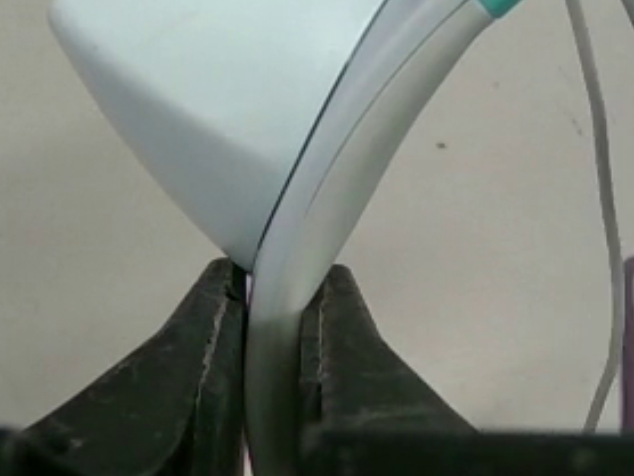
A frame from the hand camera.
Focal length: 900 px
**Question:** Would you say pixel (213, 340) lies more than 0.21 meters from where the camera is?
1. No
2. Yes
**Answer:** 1

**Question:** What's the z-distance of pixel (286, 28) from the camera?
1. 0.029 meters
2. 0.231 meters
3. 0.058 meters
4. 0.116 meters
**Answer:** 4

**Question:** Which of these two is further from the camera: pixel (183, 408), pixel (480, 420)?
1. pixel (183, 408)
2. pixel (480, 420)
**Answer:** 2

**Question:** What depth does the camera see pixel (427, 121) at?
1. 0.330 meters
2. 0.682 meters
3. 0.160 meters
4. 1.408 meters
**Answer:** 2

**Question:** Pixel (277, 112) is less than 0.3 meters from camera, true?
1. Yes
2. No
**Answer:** 1

